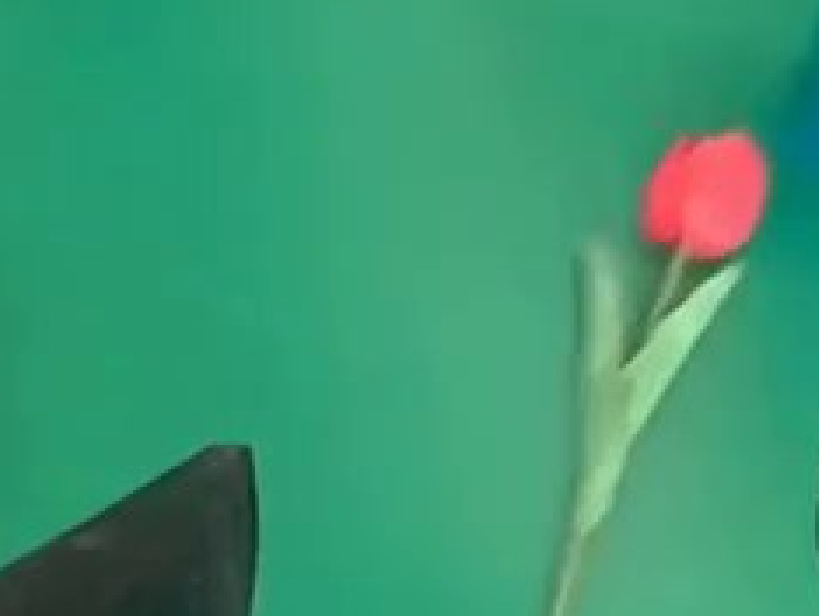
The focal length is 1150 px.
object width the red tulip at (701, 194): 0.042 m
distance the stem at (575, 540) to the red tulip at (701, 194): 0.128 m
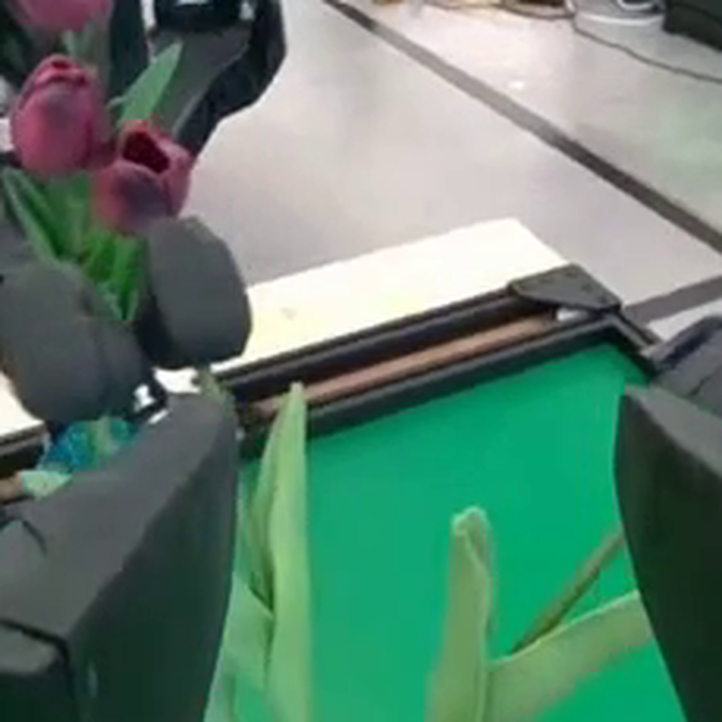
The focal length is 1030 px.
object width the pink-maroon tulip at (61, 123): 0.031 m
